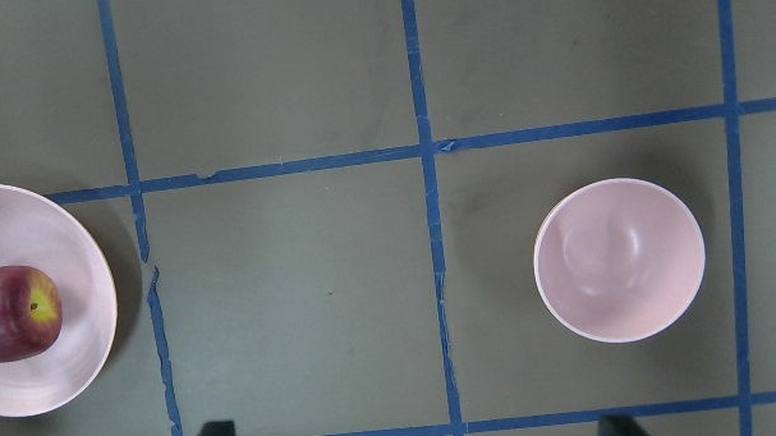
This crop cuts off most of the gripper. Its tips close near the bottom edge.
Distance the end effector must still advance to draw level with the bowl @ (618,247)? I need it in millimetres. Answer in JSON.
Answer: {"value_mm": 313}
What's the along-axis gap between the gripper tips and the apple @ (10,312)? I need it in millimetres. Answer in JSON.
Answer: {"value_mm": 267}
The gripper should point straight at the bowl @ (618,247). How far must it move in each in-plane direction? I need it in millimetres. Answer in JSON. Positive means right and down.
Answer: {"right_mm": 182, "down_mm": -2}
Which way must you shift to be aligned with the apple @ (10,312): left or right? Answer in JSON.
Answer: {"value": "left"}
